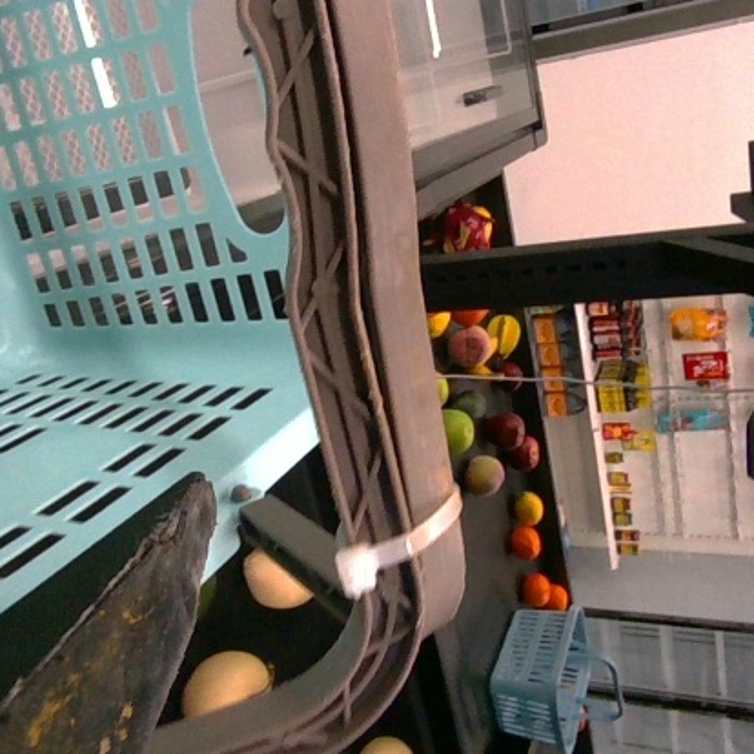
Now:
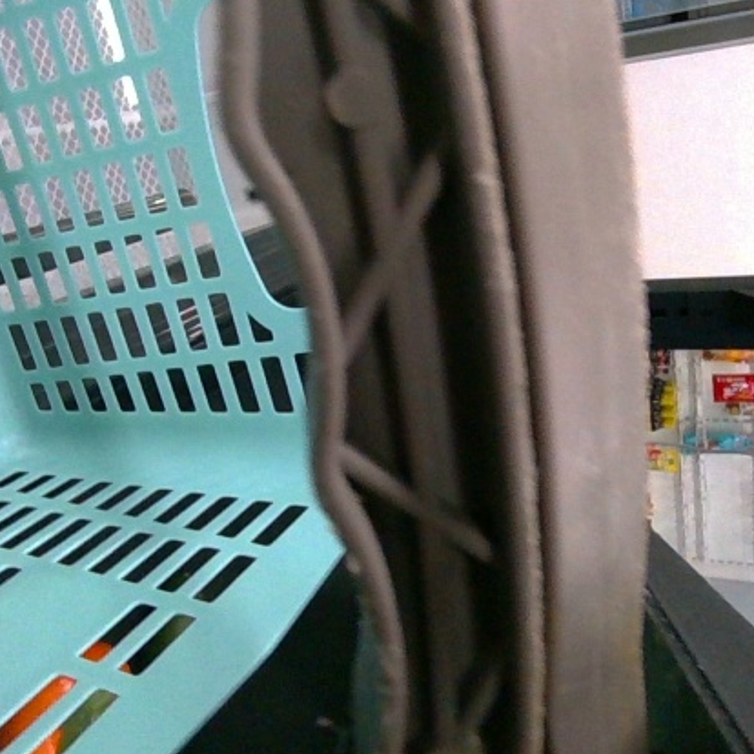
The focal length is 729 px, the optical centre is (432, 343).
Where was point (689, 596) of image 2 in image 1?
on the gripper
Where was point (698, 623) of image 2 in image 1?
on the gripper
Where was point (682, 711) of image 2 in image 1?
on the gripper
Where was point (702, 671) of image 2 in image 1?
on the gripper
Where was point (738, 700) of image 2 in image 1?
on the gripper
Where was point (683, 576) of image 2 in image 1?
on the gripper
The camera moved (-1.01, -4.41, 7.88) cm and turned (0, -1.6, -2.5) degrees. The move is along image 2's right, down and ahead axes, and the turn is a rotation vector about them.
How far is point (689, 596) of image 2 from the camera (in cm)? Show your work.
Match in image 1: it moves with the camera, so can't triangulate
Depth by eye ≈ 7.7 cm
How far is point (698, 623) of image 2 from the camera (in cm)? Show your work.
Match in image 1: it moves with the camera, so can't triangulate
Depth by eye ≈ 7.3 cm
